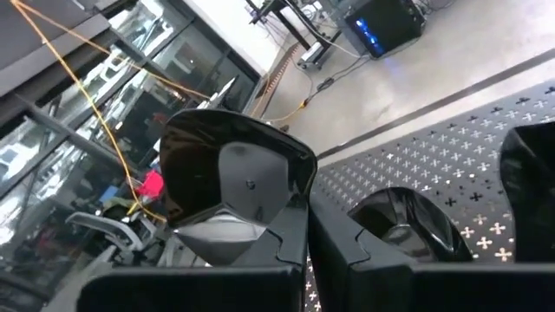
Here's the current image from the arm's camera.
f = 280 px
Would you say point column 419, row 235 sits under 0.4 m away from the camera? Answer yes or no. yes
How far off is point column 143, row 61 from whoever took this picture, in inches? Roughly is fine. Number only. 147
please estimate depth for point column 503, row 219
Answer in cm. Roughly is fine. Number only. 17
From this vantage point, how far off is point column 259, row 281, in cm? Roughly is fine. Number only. 3
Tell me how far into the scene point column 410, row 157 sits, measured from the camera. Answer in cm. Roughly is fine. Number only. 25
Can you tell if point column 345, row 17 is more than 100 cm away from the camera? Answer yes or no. yes
